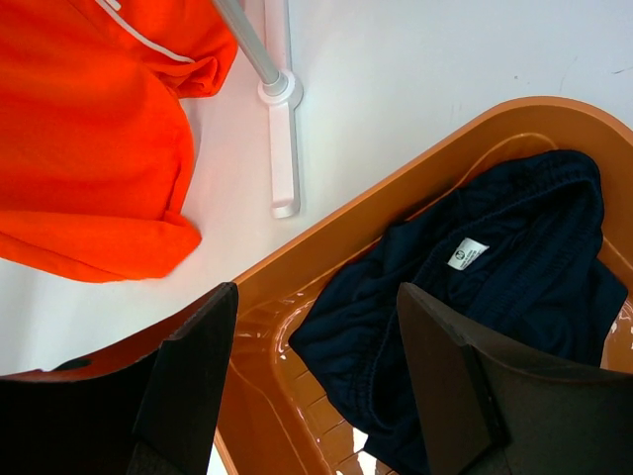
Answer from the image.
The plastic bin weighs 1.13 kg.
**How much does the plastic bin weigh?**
The plastic bin weighs 1.13 kg.

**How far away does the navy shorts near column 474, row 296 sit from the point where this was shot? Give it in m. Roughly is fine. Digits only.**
0.35

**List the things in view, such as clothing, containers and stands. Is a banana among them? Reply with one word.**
No

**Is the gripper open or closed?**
It is open.

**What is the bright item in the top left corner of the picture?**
It is a piece of bright orange-red fabric, which looks like a garment.

